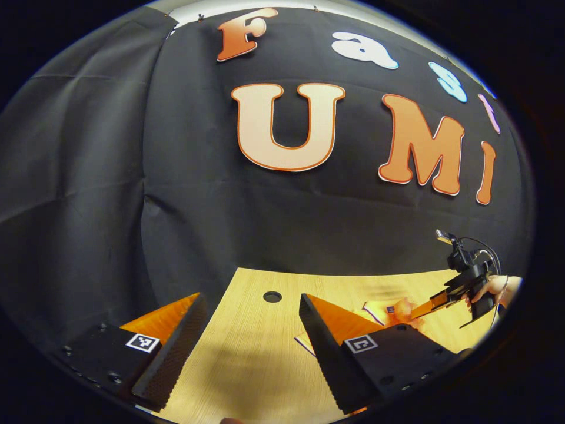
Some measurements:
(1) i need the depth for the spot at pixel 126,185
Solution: about 15.5 inches
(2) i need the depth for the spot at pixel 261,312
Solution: about 16.3 inches
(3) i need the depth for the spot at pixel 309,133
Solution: about 19.0 inches
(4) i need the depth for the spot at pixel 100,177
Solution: about 12.0 inches
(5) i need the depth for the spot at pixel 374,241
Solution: about 21.7 inches
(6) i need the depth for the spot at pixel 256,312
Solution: about 16.4 inches
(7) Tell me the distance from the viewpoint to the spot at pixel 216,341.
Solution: about 11.7 inches
